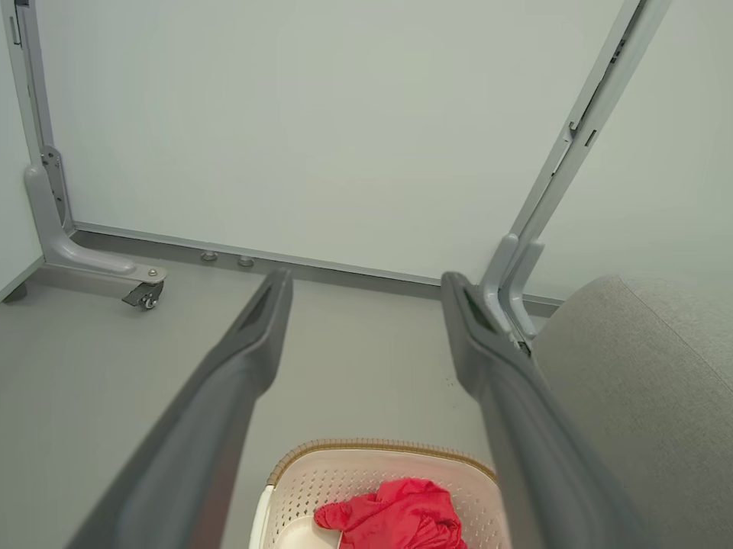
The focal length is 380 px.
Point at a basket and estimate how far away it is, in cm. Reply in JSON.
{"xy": [333, 470], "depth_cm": 45.8}
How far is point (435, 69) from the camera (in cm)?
65.4
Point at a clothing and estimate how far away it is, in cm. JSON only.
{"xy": [401, 517], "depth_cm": 42.7}
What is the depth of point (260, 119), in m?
0.678
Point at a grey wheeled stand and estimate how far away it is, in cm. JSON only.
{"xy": [65, 254], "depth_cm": 65.1}
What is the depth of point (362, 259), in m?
0.870
